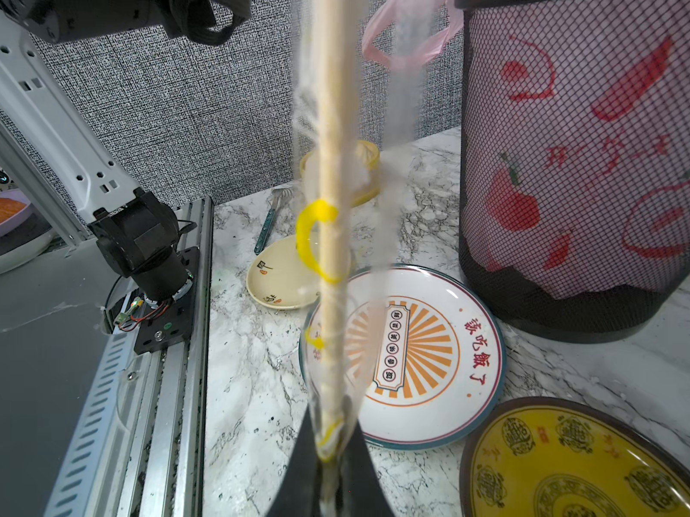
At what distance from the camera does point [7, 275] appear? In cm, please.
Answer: 56.4 centimetres.
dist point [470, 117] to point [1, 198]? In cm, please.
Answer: 89.2 centimetres.
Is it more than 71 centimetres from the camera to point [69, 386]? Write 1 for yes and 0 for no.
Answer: 0
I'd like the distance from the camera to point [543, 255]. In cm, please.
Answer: 25.7 centimetres.
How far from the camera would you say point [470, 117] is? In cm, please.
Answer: 25.6 centimetres.
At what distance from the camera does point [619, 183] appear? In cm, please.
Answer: 19.8 centimetres.
